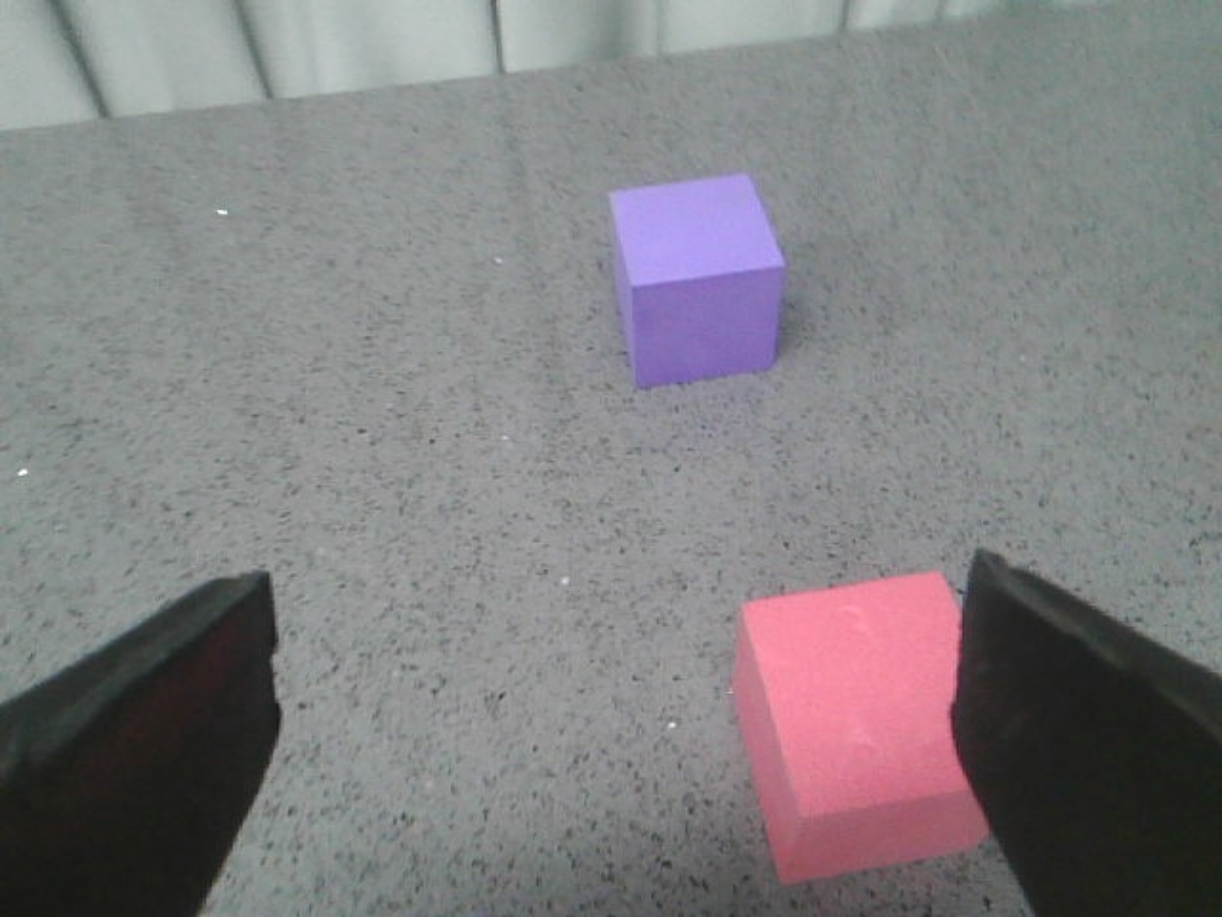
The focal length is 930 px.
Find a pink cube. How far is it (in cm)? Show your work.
Location: (860, 726)
Edges: (836, 588), (882, 867)
Size in pixels = √((882 - 836)² + (867 - 588)²) = 283 px
Actual size ≈ 8.1 cm
Depth = focal length × actual size / size in pixels = 930 × 8.1 / 283 = 26.6 cm
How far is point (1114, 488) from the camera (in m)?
0.358
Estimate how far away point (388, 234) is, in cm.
48.2
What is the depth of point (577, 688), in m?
0.320
